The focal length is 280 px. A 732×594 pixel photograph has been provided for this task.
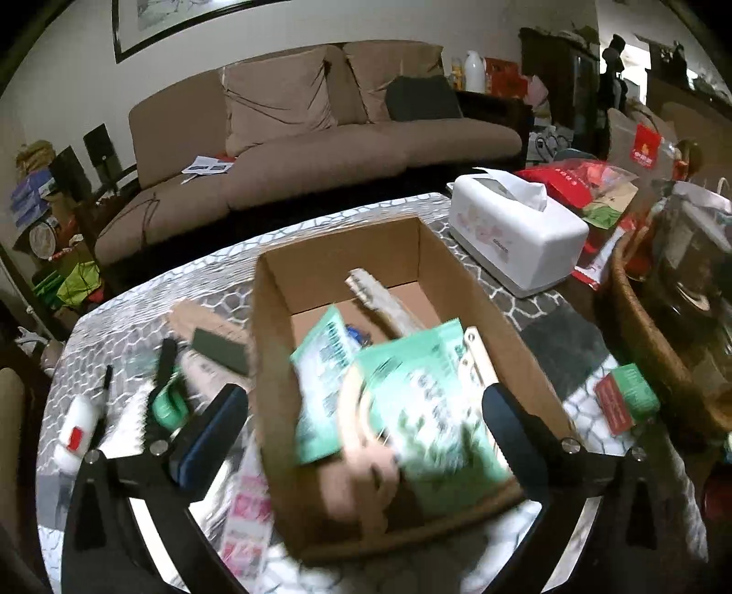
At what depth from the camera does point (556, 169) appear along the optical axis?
0.959 ft

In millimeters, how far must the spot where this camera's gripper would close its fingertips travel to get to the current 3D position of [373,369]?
50

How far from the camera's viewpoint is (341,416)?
6.28 inches

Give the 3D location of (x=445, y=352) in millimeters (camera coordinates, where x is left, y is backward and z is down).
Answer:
(-58, -199, 33)

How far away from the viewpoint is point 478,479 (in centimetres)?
14.2

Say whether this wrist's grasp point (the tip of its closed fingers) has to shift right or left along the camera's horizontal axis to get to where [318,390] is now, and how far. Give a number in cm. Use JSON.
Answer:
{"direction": "left", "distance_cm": 3.2}

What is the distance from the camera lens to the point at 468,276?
21.1 centimetres

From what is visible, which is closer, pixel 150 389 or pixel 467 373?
pixel 467 373

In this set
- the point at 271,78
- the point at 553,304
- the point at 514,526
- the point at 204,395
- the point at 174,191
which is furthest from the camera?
the point at 271,78

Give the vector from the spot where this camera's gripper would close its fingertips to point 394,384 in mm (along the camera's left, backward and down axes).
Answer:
(-18, -43, 15)

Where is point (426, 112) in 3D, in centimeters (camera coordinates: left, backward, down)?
(-29.3, -111.2, -94.2)

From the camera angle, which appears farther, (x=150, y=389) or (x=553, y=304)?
(x=553, y=304)

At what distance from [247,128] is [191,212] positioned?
0.546 m

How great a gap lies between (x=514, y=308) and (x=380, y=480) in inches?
9.42

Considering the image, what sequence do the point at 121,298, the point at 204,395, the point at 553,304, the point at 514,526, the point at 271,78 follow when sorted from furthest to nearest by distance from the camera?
the point at 271,78
the point at 121,298
the point at 553,304
the point at 204,395
the point at 514,526

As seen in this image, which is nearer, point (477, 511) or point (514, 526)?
point (477, 511)

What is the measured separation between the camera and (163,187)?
2.938 feet

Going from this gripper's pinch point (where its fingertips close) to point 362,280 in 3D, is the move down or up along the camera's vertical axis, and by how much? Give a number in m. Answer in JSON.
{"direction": "up", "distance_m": 0.060}

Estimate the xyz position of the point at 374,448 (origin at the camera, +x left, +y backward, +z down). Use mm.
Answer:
(-5, -152, 83)

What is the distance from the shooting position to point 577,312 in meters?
0.273

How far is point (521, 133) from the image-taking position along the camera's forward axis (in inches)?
40.61

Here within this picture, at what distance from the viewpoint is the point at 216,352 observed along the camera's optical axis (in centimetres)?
24.7

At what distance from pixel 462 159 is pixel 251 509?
1.166 metres

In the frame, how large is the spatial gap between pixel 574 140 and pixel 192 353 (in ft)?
7.779

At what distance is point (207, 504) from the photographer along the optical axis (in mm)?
155

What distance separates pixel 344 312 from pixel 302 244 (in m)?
0.088

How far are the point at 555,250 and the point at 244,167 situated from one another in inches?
37.55
